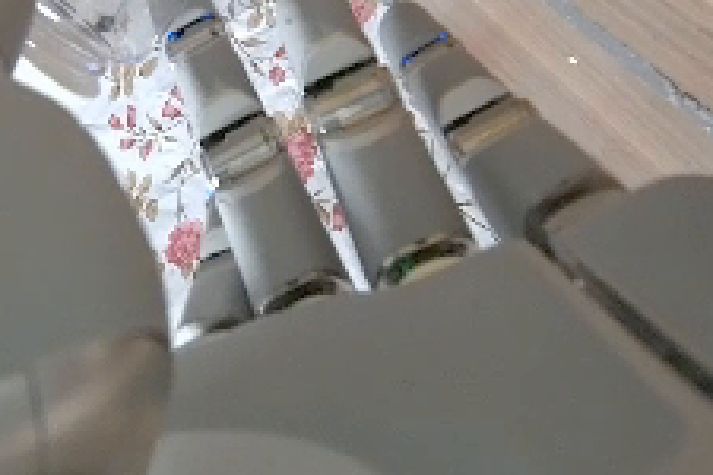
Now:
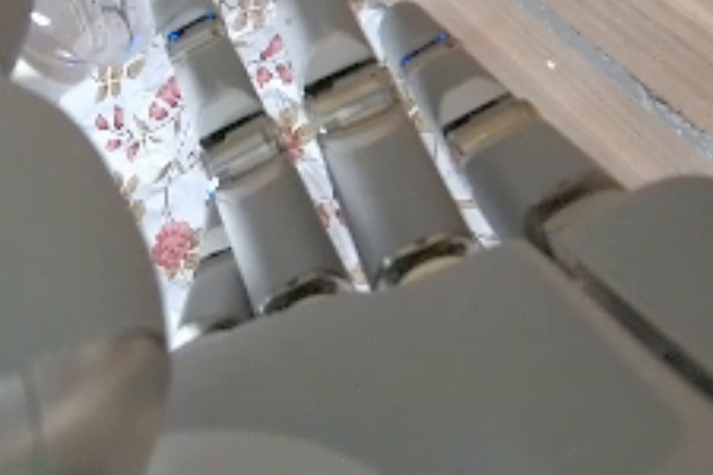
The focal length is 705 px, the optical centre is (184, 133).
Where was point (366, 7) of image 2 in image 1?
[379, 5]
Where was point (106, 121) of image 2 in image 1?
[119, 121]
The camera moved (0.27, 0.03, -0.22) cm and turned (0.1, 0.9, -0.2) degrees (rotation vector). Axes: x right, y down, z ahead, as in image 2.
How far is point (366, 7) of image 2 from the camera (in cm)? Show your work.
Same point in image 1: (379, 5)
Lens distortion: small, but non-square pixels can throw off triangulation
Depth by eye ≈ 63.6 cm
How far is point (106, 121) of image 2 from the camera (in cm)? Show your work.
Same point in image 1: (119, 121)
Lens distortion: small
Without the rotation = (119, 121) rotated by (-0.1, -0.9, 0.2) degrees = (108, 122)
Shift in x = 108 − 106 = 2 px, too small to triangulate
Depth by eye ≈ 78.9 cm
